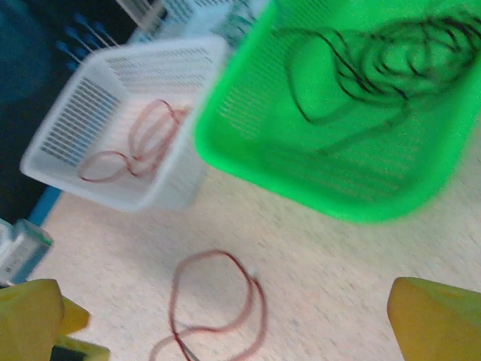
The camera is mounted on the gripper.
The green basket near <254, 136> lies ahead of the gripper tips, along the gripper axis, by 0.35 m.
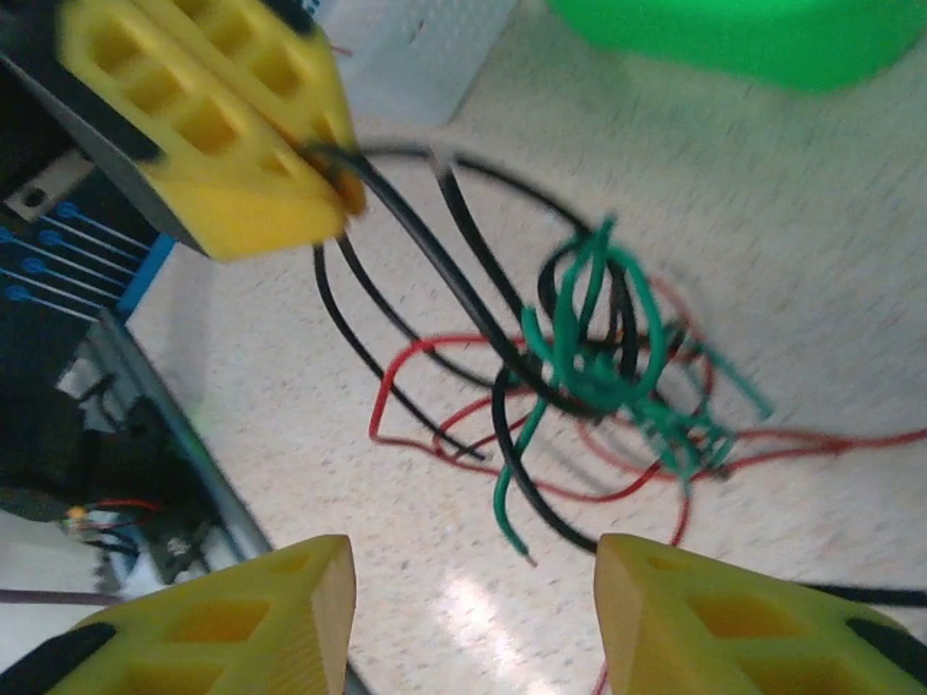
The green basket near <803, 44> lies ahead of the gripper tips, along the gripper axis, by 0.20 m.
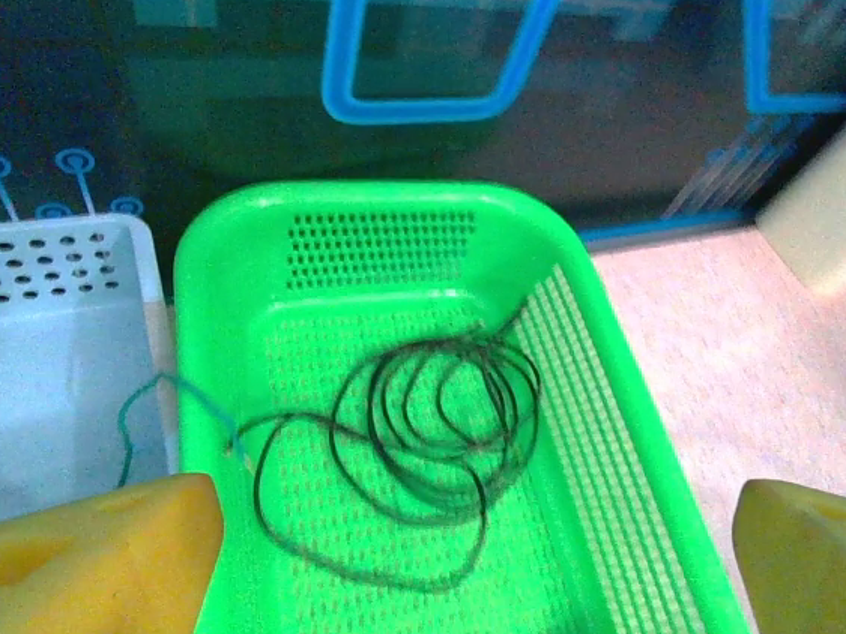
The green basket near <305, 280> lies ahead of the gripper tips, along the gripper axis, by 0.31 m.
